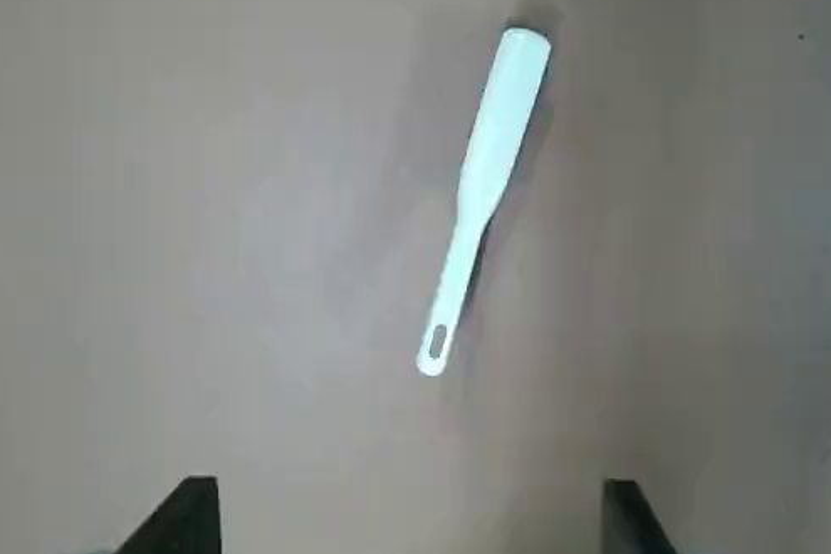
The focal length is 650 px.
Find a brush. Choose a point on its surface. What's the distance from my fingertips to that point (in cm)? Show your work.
Where the fingertips would meet: at (415, 491), depth: about 15.6 cm
Brush: at (489, 153), depth: about 50.6 cm
Ahead = object depth - fingertip depth = 50.6 - 15.6 = 35.0 cm
Right of the fingertips: about 3.9 cm
Down from the fingertips: about -14.8 cm
Straight-line distance = sqrt(ahead^2 + right^2 + down^2) = sqrt(35.0^2 + 3.9^2 + (-14.8)^2) = 38.2 cm
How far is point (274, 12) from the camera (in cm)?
52.7
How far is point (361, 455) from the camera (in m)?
0.636
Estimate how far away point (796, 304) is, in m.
0.590
